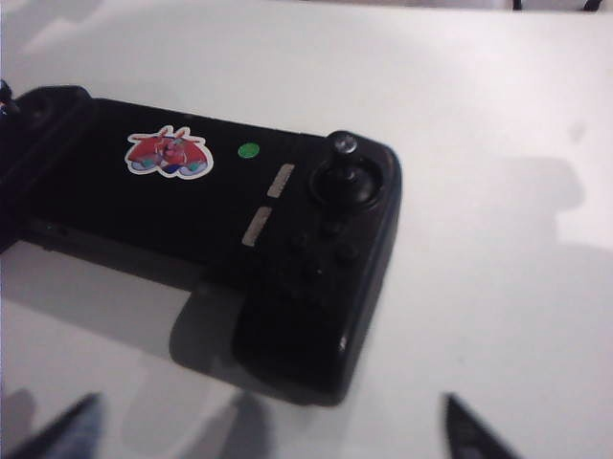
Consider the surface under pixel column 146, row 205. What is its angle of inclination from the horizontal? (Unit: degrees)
4
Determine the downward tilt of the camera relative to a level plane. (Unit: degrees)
54
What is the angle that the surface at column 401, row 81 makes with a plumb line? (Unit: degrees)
90
